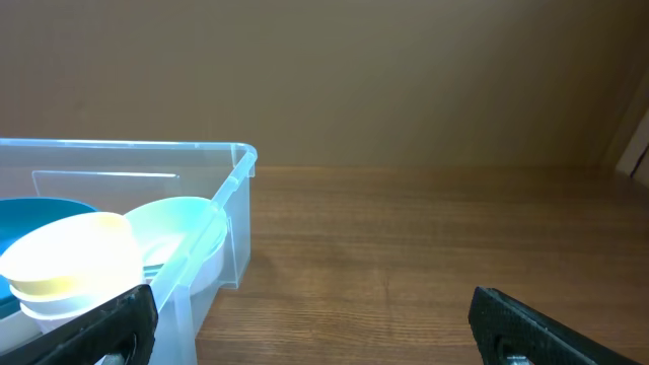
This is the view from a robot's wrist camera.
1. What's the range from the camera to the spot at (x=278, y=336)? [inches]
The spot at (x=278, y=336) lies at roughly 12.0 in from the camera.
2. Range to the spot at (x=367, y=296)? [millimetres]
In camera coordinates, the spot at (x=367, y=296) has a depth of 346 mm.
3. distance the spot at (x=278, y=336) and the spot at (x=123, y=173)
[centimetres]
The distance from the spot at (x=278, y=336) to the spot at (x=123, y=173) is 26.2 cm.
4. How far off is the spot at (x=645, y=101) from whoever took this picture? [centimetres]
The spot at (x=645, y=101) sits 57.4 cm from the camera.
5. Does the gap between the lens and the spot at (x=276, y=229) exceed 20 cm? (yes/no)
yes
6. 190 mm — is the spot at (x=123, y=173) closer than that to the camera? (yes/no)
no
